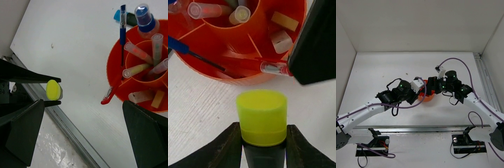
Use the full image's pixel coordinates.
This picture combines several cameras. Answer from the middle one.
**Work out how far the surface at 253,131 is from the camera's viewpoint. Measure in centimetres.**
12 cm

**Of the yellow cap @ 261,115 and the surface at 182,56, which one is farther from the camera?**
the surface at 182,56

**Work out how far the surface at 215,14 is from the camera's viewpoint. Measure in centimetres.**
23 cm

**Can you see whether the surface at 279,146 or the surface at 298,62 is farther from the camera?**
the surface at 279,146

**Along the viewing direction, how far away is the surface at 249,3, in centimetres?**
24 cm

**Work out how far the surface at 332,68 is from the camera's viewpoint. Measure in centimetres.**
8 cm

